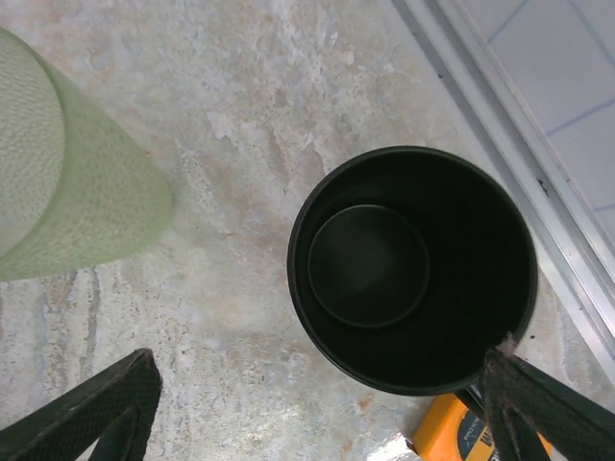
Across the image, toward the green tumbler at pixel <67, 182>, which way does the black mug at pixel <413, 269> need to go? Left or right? Left.
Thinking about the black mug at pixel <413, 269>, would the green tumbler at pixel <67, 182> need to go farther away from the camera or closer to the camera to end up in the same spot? Farther.
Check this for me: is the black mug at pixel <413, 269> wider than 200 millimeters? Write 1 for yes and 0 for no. 0
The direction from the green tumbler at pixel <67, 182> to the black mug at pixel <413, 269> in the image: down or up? Down.
